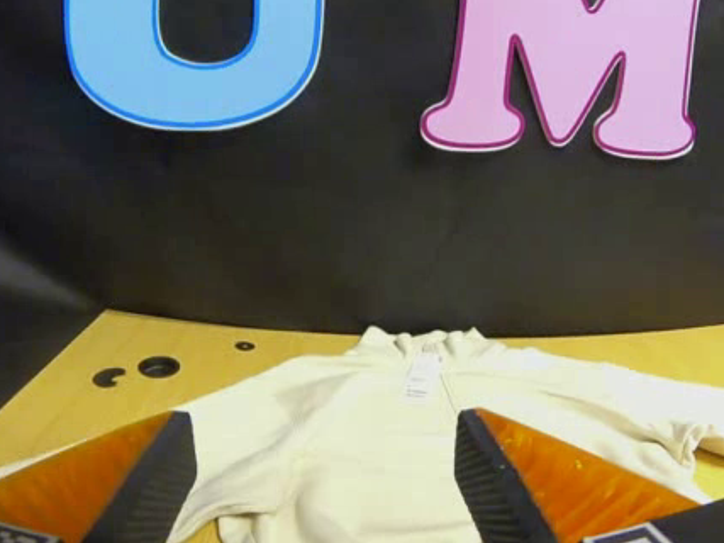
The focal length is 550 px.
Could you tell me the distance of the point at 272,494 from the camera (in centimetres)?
44.9

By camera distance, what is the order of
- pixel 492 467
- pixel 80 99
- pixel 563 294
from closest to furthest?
pixel 492 467 < pixel 80 99 < pixel 563 294

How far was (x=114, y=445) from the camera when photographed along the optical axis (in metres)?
0.13

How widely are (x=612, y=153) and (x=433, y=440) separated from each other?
0.41m

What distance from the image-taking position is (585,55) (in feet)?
1.62

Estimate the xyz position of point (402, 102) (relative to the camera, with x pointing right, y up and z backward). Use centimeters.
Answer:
(4.4, 19.9, -54.0)

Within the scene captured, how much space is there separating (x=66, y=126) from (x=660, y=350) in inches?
34.47

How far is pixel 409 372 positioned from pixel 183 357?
293mm

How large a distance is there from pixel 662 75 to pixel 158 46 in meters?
0.56

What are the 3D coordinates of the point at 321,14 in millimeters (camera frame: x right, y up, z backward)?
(-39, 287, -480)

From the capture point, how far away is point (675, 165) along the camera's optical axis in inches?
22.84

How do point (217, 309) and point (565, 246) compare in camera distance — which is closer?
point (565, 246)

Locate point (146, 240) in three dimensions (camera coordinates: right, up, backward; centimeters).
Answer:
(-27.9, 3.9, -66.5)

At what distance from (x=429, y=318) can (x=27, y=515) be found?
2.210 ft

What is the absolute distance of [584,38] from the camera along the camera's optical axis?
1.588 ft

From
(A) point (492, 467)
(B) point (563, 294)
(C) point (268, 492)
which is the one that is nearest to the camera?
(A) point (492, 467)

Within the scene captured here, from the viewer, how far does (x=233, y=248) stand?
66.9 centimetres

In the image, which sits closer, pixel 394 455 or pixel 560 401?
pixel 394 455

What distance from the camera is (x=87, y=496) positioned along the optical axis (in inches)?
4.08

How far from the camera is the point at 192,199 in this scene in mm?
618

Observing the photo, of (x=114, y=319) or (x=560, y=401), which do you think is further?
(x=114, y=319)

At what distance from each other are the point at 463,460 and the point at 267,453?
1.329ft

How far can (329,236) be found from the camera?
2.144ft
